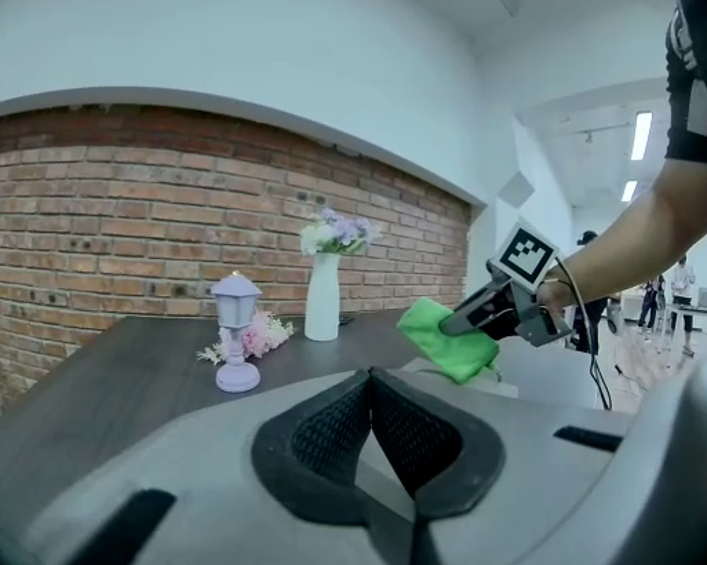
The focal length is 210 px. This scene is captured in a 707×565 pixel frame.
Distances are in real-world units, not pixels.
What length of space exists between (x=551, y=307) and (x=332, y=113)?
2.601 ft

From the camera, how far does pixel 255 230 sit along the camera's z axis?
2.150ft

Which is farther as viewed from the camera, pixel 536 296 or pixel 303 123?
pixel 303 123

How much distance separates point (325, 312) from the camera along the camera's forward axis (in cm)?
55.7

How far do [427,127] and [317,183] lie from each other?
618 mm

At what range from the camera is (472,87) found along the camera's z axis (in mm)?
997

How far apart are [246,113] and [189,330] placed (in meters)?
0.676

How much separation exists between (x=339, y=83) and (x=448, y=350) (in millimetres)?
900

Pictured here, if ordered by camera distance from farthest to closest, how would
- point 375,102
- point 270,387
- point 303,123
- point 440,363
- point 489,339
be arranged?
point 375,102, point 303,123, point 270,387, point 440,363, point 489,339

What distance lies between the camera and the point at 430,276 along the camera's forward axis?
3.645 feet

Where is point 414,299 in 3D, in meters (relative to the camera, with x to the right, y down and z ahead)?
(0.315, 0.092, 1.061)

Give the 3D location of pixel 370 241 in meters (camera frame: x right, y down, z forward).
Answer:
(0.045, -0.110, 0.556)

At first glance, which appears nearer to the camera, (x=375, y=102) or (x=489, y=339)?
(x=489, y=339)

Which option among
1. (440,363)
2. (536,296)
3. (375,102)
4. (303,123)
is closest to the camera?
(536,296)

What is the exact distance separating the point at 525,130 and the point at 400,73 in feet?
3.734

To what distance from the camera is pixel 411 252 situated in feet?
3.339

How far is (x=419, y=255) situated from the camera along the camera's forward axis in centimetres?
105.1

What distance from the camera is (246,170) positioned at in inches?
23.87

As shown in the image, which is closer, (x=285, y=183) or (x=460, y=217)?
(x=285, y=183)

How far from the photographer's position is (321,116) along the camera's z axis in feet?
1.866

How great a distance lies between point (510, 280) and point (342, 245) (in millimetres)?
393

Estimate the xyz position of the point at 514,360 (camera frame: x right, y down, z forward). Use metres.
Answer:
(0.430, 0.218, 0.463)

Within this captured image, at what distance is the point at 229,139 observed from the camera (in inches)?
21.98
